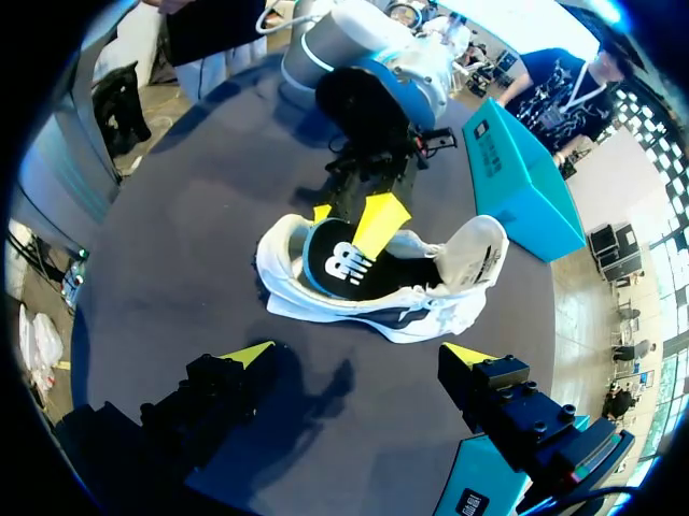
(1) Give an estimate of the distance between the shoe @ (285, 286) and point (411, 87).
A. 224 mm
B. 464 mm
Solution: A.
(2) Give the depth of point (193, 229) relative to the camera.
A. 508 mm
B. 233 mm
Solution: B.
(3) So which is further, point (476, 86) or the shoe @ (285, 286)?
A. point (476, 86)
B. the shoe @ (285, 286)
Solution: A.
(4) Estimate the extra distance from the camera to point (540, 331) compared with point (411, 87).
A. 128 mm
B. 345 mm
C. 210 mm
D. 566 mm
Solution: C.
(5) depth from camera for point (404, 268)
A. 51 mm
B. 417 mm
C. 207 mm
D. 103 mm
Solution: C.
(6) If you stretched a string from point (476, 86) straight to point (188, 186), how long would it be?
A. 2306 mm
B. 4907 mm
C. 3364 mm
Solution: B.
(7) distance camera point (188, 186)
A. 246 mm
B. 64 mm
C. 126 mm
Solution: A.
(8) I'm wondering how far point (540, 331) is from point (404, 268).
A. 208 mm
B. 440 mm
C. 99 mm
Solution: B.
